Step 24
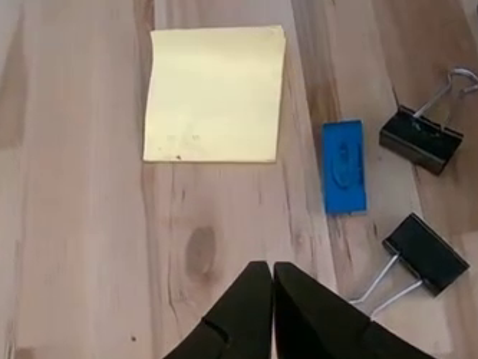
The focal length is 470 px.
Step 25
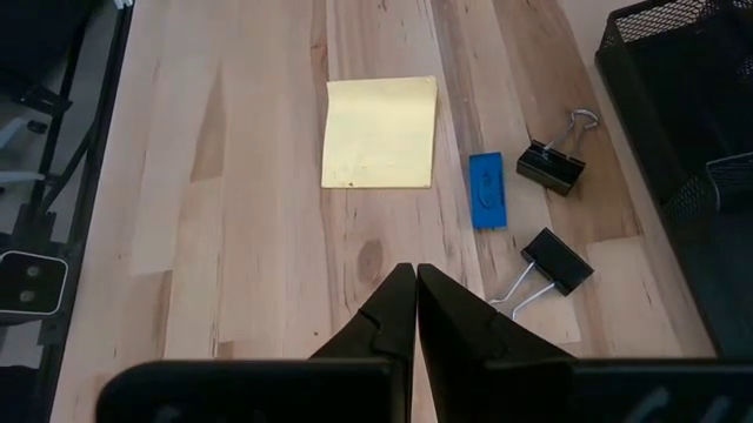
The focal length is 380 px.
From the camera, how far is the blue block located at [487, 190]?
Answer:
22.8 cm
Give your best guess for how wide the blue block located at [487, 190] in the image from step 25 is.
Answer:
2.0 cm
